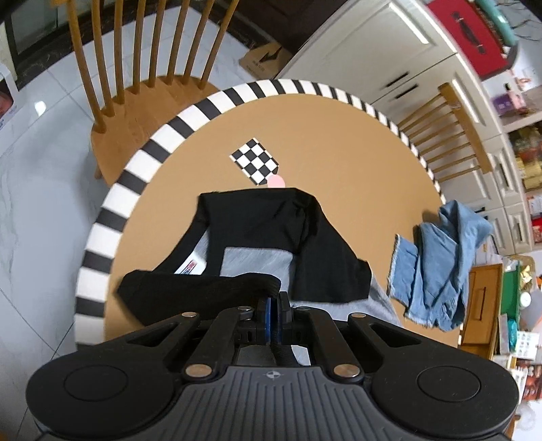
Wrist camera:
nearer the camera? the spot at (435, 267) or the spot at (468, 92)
The spot at (435, 267)
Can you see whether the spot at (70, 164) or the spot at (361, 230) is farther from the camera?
The spot at (70, 164)
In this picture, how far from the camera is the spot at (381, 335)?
About 82 millimeters
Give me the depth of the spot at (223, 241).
About 268 millimeters
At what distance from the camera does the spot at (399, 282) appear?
About 422 millimeters
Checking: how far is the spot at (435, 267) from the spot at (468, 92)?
About 941 millimeters
